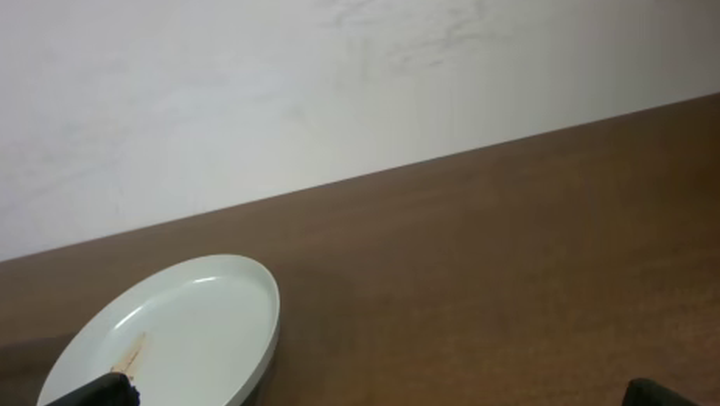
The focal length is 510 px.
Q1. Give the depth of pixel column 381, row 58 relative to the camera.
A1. 56.5 centimeters

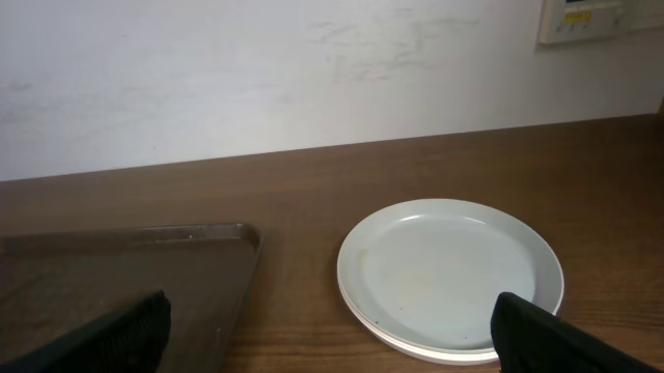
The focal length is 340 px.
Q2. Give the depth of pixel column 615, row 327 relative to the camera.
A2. 25.7 centimeters

